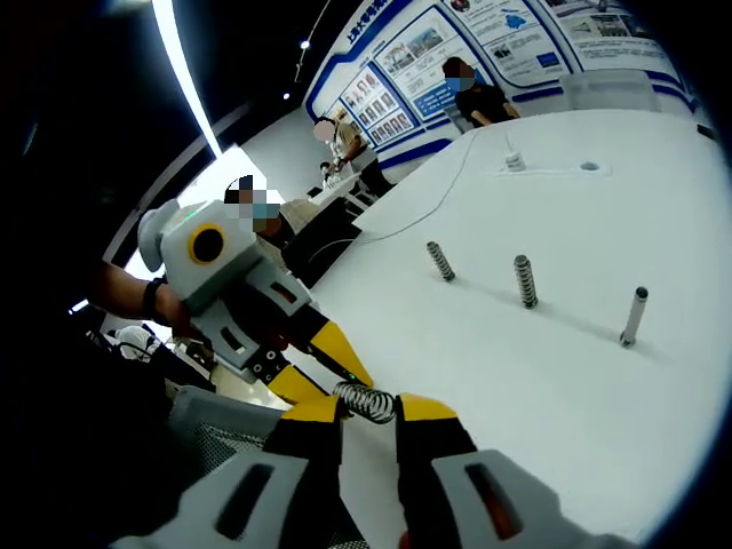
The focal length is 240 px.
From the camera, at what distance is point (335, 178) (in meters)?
2.512

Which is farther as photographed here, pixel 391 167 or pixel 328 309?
pixel 391 167

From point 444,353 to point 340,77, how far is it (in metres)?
3.893

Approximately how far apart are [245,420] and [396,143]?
3.571 m

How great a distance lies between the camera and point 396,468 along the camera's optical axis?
0.532 feet

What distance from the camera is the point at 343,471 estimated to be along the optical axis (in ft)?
0.601

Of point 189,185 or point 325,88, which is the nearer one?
point 325,88

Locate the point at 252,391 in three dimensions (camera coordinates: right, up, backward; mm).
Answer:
(-1128, -1030, -1935)

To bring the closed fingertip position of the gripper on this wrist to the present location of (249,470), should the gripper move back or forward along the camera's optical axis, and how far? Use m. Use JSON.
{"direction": "back", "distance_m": 0.081}

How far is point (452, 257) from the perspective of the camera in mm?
337

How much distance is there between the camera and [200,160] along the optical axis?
325.7 centimetres

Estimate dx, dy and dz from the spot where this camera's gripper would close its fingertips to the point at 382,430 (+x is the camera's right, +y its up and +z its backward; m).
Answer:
(0.008, -0.080, -0.076)

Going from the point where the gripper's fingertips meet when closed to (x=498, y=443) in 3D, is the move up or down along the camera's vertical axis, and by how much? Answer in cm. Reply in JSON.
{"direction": "down", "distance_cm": 5.8}

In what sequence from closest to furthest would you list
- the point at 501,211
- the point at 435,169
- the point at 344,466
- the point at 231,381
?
the point at 344,466
the point at 501,211
the point at 435,169
the point at 231,381

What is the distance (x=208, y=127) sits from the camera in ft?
6.763

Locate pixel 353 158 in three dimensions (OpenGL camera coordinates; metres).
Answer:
(-0.176, 1.325, -2.304)

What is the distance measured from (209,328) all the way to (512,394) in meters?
0.234

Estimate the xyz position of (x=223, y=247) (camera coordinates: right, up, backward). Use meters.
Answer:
(-0.098, 0.024, -0.139)

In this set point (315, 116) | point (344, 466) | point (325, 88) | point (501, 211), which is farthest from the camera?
point (315, 116)

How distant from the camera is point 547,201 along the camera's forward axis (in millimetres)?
281

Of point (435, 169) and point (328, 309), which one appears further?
point (435, 169)

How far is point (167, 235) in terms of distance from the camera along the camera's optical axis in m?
0.107

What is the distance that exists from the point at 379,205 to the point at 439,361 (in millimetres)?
658

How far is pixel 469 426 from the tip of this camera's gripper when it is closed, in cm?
9.8

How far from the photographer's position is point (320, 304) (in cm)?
49.2

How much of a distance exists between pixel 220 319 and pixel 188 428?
0.161 meters

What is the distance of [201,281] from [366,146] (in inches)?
103.96
